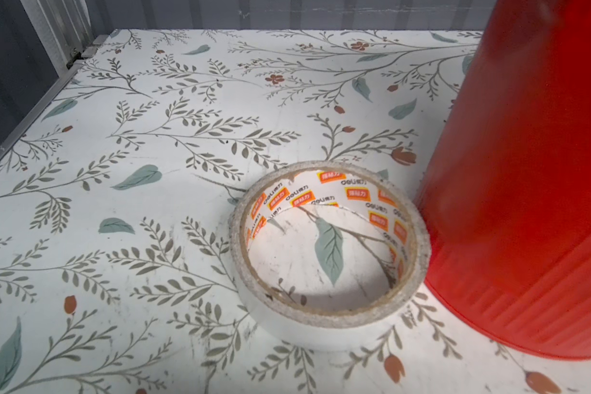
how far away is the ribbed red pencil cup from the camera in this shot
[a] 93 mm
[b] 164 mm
[a] 93 mm

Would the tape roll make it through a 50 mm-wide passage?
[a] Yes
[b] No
[b] No

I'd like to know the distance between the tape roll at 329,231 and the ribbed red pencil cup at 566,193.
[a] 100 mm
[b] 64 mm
[a] 100 mm

